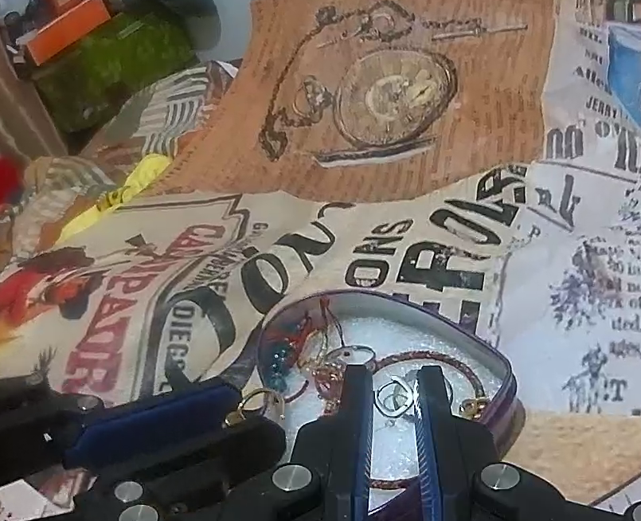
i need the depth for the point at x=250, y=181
47.9 cm
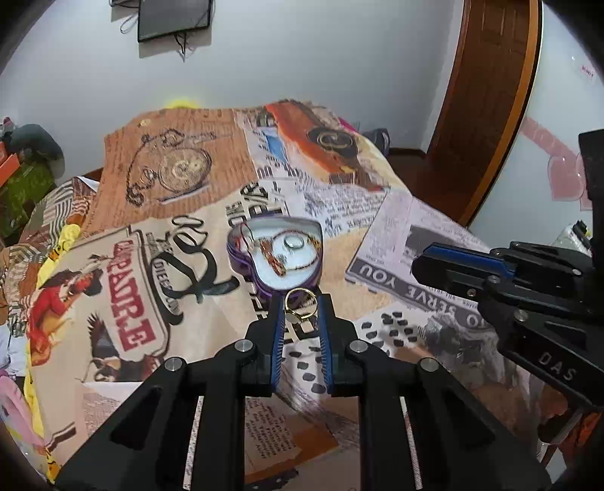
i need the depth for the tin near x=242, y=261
21.5 cm
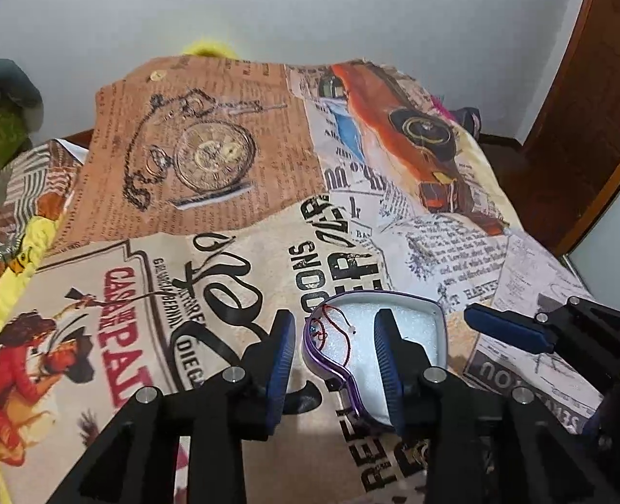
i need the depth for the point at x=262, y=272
25.7 cm
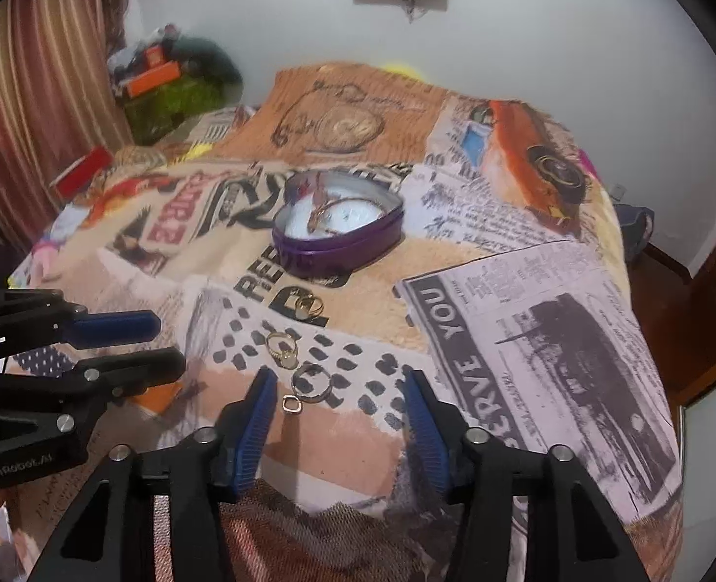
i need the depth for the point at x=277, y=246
20.7 cm
